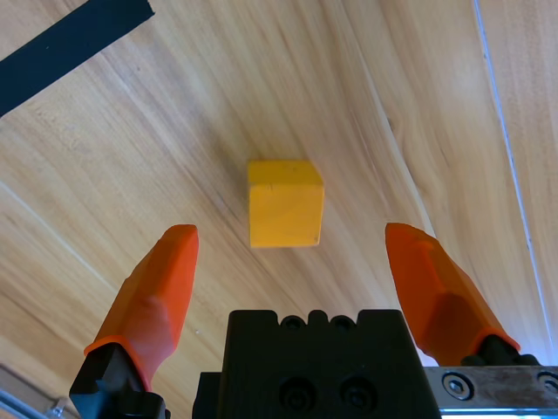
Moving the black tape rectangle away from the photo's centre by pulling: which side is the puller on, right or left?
Left
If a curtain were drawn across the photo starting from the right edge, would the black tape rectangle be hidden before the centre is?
No
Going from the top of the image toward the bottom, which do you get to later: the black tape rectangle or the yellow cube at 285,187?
The yellow cube
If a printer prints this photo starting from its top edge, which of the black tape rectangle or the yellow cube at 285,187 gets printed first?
The black tape rectangle
